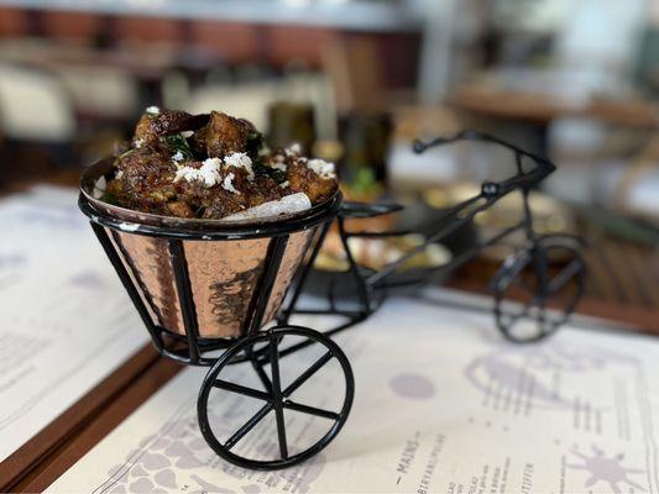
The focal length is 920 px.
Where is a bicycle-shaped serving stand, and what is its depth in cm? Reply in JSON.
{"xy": [254, 280], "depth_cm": 44.8}
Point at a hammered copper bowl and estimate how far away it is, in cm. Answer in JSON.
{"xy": [204, 258], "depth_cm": 43.1}
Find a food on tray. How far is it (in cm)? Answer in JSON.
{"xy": [214, 171], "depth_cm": 43.3}
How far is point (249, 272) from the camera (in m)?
0.443
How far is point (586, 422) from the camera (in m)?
0.527
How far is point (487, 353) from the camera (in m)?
0.600
